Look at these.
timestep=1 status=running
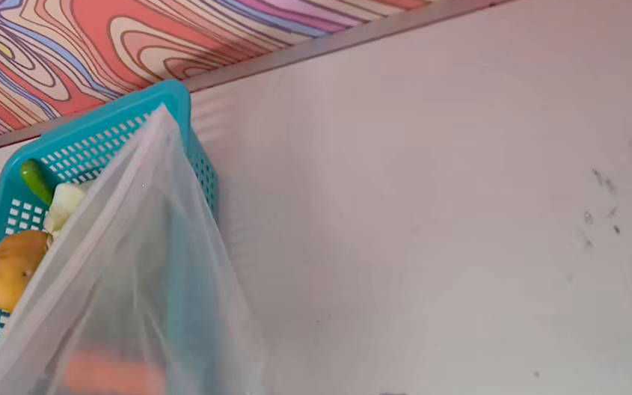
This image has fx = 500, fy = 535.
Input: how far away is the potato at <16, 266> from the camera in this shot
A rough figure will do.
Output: Approximately 42 cm
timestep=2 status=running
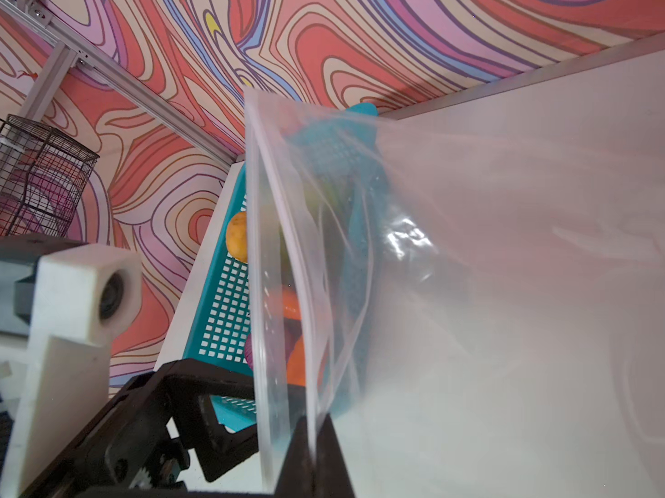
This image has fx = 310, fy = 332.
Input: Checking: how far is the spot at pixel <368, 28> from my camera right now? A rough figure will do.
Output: Approximately 41 cm
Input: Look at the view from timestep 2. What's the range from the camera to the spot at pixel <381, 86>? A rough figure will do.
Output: Approximately 48 cm
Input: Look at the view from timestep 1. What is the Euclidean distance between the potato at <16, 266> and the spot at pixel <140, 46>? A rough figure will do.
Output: Approximately 28 cm
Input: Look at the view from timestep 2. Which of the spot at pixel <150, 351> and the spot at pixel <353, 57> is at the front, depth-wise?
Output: The spot at pixel <353, 57>
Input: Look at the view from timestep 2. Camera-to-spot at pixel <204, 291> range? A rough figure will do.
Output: Approximately 44 cm
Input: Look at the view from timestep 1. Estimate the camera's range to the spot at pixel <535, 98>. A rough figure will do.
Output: Approximately 42 cm
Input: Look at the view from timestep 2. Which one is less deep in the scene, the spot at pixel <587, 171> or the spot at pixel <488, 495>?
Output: The spot at pixel <488, 495>
